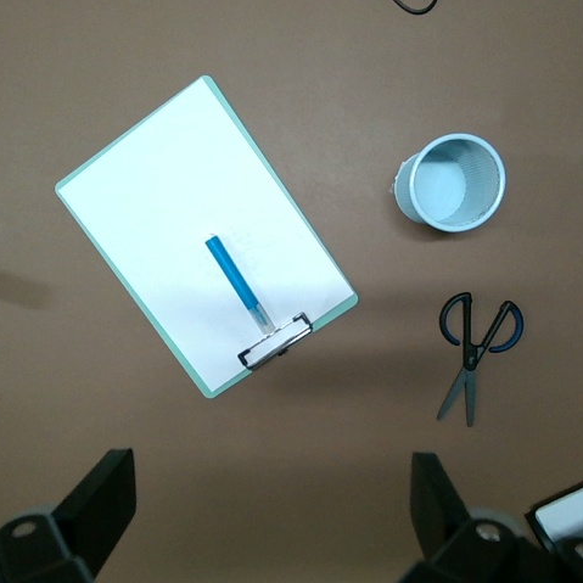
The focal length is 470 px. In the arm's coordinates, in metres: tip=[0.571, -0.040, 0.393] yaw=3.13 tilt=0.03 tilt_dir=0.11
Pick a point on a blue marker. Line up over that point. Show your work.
Blue marker: at (236, 282)
Spot straight below the gripper: (305, 304)
Error right in the picture: about -0.077 m
Error up in the picture: about 0.027 m
Picture right, in the arm's axes = (cos(yaw), sin(yaw)) = (cos(3.13), sin(3.13)) = (-1.000, 0.012)
Picture up, in the arm's axes = (-sin(yaw), cos(yaw)) = (-0.012, -1.000)
Move = error right * picture right + error up * picture up = -0.077 * (-1.000, 0.012) + 0.027 * (-0.012, -1.000) = (0.077, -0.028) m
New position = tip + move = (0.571, -0.040) + (0.077, -0.028) = (0.648, -0.068) m
Distance to move = sqrt(0.077^2 + (-0.028)^2) = 0.082 m
Already lined up (within 0.02 m)? 0.082 >= 0.02, so no
